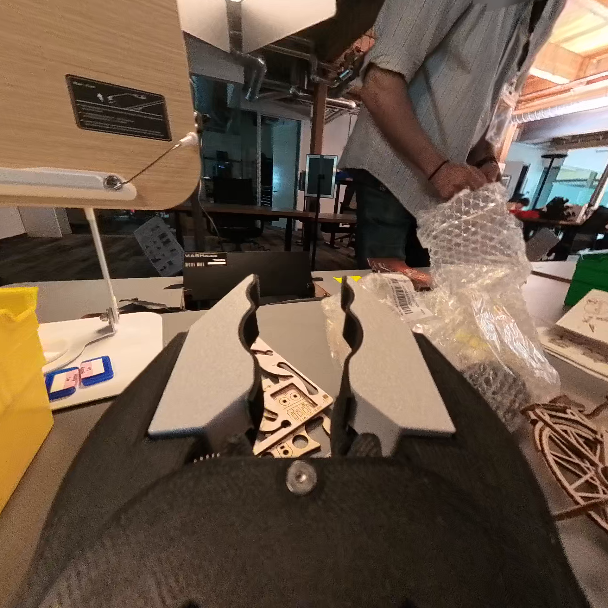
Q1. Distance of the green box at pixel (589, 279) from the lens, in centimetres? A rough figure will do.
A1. 48 centimetres.

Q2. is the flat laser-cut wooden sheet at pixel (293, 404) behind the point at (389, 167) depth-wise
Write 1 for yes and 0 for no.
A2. 0

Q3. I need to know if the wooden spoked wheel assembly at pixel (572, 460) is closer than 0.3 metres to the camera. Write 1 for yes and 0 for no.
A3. 1

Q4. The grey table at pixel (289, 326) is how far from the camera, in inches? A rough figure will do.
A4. 14 inches.

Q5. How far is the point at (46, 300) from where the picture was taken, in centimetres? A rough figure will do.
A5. 38 centimetres.

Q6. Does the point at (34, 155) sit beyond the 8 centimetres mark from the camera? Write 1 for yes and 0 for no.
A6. 1

